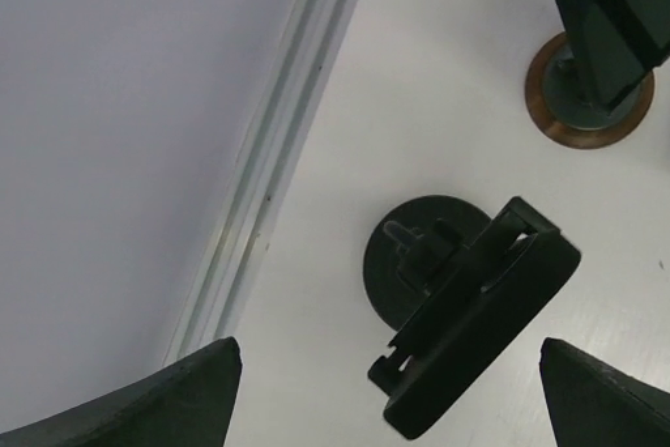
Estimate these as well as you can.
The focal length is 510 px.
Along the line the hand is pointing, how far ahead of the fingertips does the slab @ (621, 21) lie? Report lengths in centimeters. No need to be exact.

Approximately 21 cm.

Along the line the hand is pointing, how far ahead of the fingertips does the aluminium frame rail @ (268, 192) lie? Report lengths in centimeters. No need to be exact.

Approximately 26 cm.

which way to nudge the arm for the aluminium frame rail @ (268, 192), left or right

Going by the photo, left.

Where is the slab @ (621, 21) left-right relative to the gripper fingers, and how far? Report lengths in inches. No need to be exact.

5 in right, more or less.

